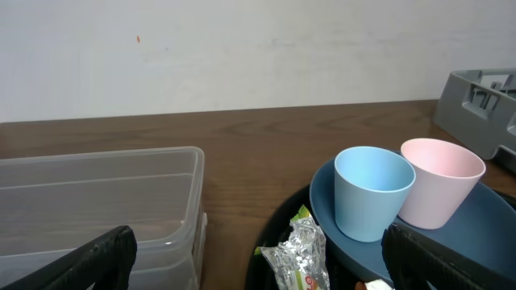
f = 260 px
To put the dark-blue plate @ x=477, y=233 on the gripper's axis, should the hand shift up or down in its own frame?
down
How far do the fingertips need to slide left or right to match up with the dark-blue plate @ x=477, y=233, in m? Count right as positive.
0.230
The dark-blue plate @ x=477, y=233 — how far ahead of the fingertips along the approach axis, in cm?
13.5
